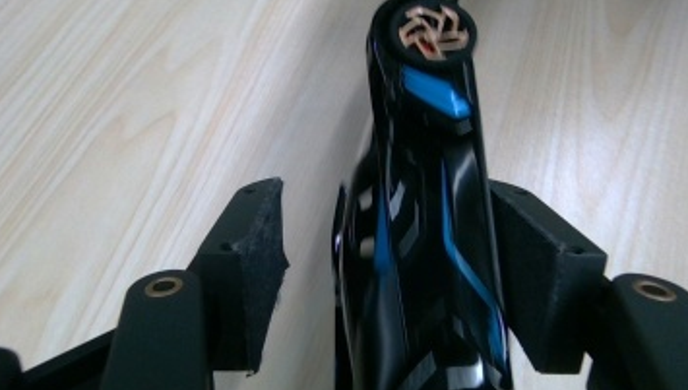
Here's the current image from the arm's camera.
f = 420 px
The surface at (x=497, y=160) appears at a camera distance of 15.8 cm.
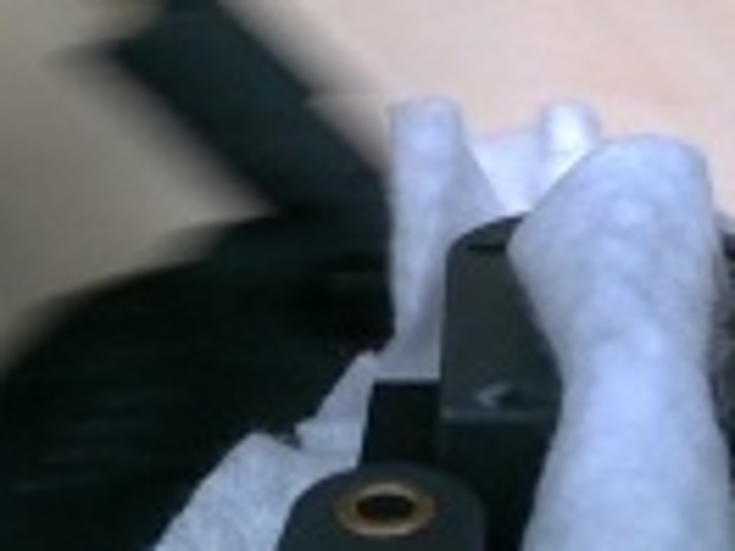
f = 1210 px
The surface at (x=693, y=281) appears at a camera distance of 8.8 cm.
